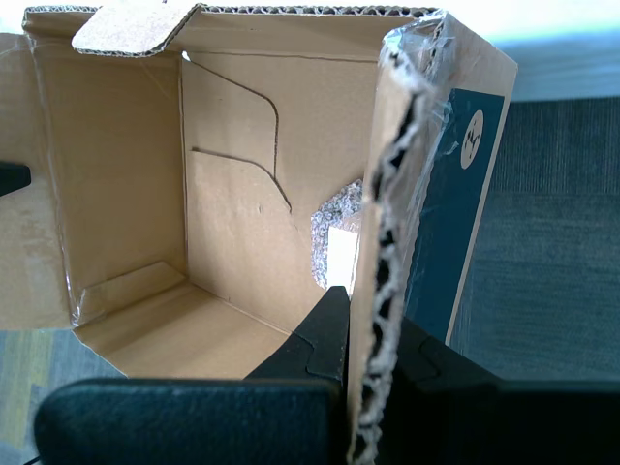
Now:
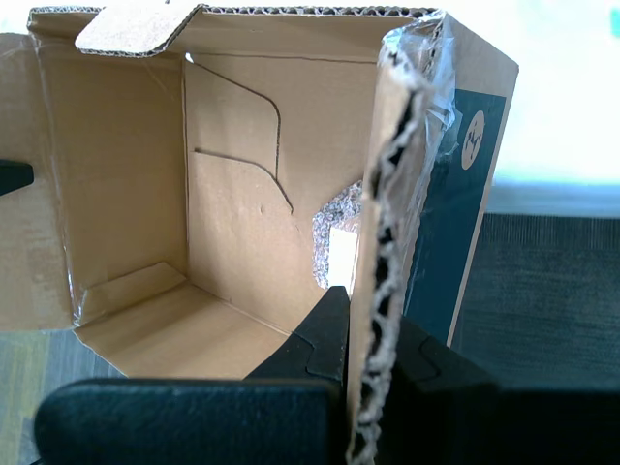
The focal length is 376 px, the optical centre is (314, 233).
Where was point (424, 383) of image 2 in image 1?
on the gripper
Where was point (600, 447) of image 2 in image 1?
on the gripper
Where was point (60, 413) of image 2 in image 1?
on the gripper
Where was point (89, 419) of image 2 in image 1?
on the gripper
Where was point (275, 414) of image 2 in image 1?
on the gripper
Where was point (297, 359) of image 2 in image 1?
on the gripper
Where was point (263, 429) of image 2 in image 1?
on the gripper
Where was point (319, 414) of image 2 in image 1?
on the gripper
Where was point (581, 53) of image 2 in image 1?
out of view
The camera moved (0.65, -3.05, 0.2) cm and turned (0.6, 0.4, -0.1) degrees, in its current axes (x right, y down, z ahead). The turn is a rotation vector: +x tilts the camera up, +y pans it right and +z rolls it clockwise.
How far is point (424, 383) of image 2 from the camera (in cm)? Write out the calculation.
Match in image 1: it moves with the camera, so can't triangulate
Estimated depth ≈ 5.6 cm
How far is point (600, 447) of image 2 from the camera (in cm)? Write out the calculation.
Match in image 1: it moves with the camera, so can't triangulate
Estimated depth ≈ 3.6 cm
